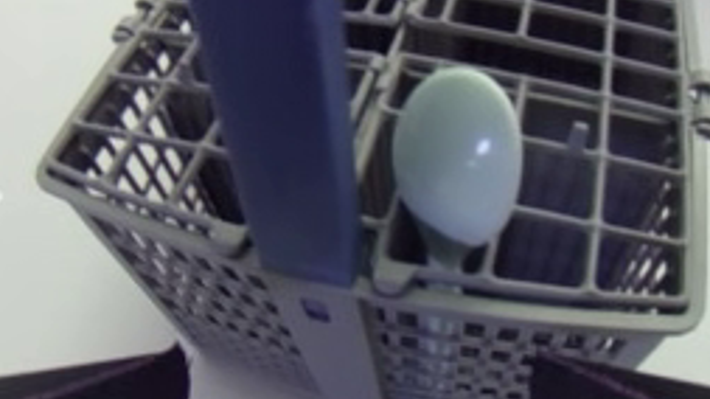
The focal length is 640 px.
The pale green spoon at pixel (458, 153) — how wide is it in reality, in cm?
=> 2.2 cm
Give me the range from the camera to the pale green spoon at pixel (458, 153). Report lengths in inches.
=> 4.1 in
